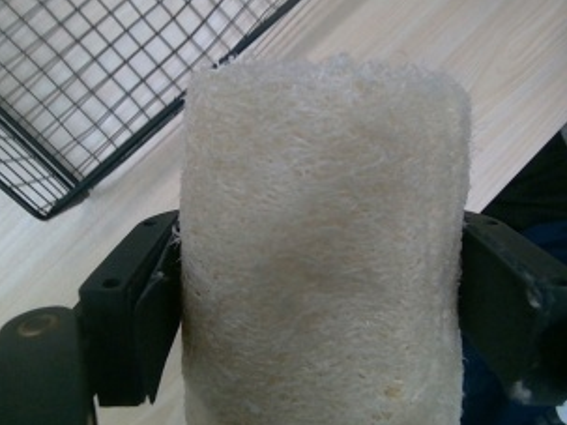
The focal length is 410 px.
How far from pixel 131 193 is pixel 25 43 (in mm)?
100

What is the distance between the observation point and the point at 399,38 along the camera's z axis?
28.0cm

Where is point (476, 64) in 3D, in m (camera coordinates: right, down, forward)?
(0.141, -0.108, 0.298)

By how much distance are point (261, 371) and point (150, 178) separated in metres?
0.200

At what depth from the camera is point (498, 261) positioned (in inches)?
3.03

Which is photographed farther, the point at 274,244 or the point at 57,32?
the point at 57,32

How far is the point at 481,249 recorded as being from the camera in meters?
0.082

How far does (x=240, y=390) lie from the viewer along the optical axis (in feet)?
0.253

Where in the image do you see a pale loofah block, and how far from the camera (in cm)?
(326, 259), 7.2 cm

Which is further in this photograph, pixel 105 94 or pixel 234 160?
pixel 105 94

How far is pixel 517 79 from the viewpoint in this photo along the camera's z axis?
309 mm

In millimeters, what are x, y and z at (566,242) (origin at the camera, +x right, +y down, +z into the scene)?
(268, 28, 387)

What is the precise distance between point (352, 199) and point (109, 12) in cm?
22.6

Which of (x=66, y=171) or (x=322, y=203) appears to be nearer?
(x=322, y=203)

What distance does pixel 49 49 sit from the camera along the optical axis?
0.226 metres

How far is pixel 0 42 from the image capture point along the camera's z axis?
0.719 ft

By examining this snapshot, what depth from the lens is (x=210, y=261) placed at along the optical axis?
0.076 metres
